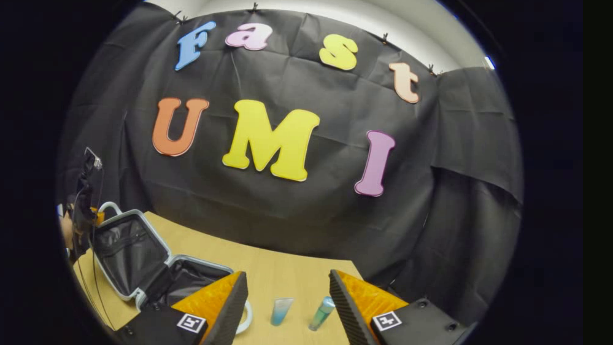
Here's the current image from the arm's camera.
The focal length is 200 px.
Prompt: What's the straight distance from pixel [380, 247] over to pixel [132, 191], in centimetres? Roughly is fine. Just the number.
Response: 145

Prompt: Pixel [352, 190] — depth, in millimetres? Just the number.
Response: 832

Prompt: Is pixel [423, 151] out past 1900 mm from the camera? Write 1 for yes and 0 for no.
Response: 0

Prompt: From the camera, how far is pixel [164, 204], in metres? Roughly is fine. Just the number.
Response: 0.78

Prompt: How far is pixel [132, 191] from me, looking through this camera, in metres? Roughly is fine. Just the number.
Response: 0.76

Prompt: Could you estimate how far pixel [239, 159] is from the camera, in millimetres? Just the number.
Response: 765

